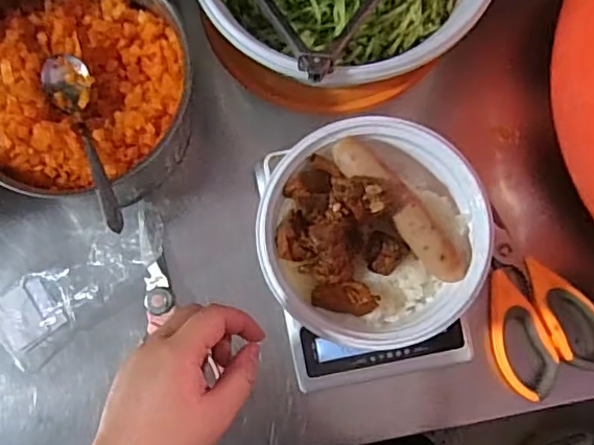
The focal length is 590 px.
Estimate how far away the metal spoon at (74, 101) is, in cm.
45.2
